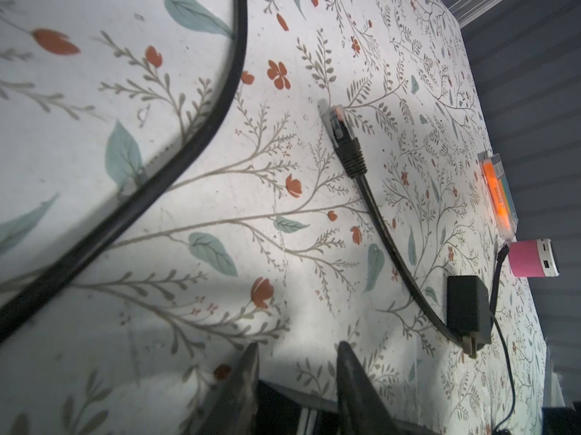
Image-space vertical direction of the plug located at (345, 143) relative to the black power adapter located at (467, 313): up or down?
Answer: up
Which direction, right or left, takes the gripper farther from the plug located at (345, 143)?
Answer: left
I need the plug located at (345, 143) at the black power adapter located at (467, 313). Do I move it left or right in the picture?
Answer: right
